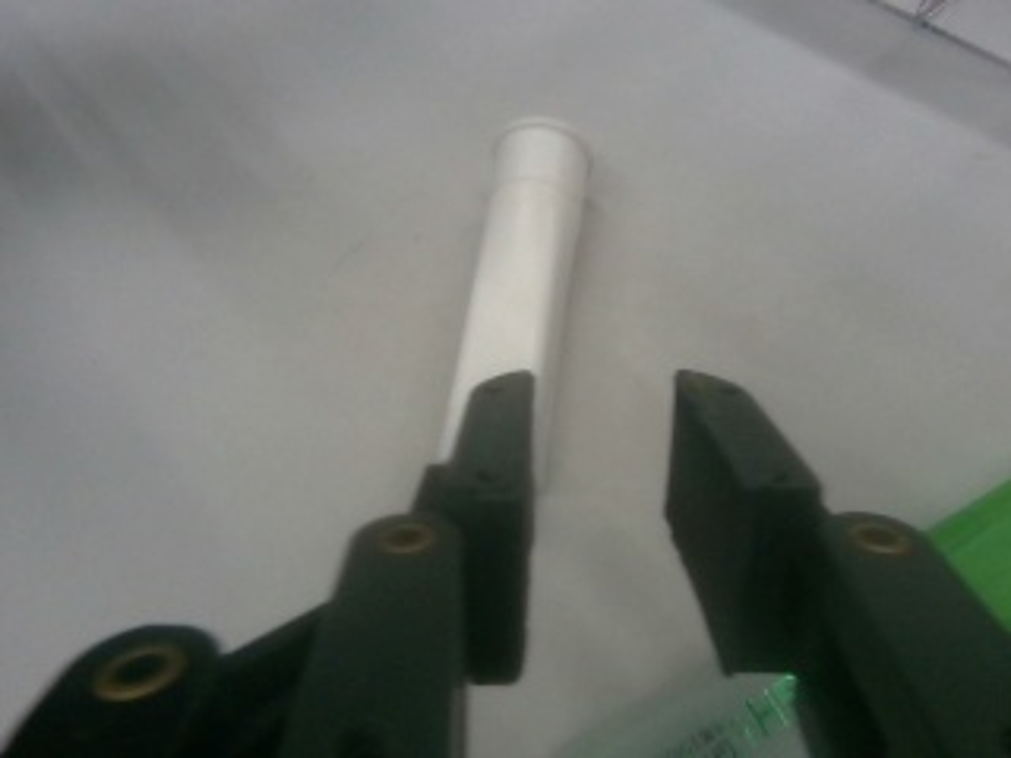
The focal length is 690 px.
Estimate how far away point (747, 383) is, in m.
0.157
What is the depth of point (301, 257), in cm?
19.5
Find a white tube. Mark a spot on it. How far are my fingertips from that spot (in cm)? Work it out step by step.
Where the fingertips would meet: at (596, 419), depth: about 11.2 cm
White tube: at (516, 301), depth: about 14.9 cm
Ahead = object depth - fingertip depth = 14.9 - 11.2 = 3.7 cm
Right of the fingertips: about -1.4 cm
Down from the fingertips: about -2.3 cm
Straight-line distance = sqrt(ahead^2 + right^2 + down^2) = sqrt(3.7^2 + (-1.4)^2 + (-2.3)^2) = 4.6 cm
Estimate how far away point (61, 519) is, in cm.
16.7
